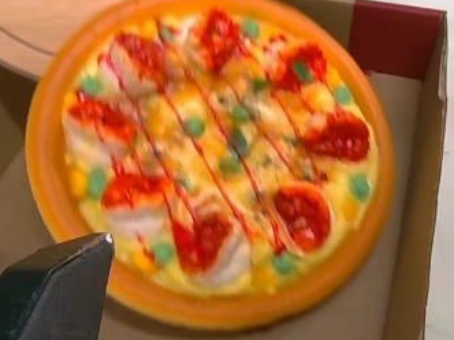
How wide must the gripper open to fit around the pizza near <220, 148>? In inches, please.
5.5 inches.
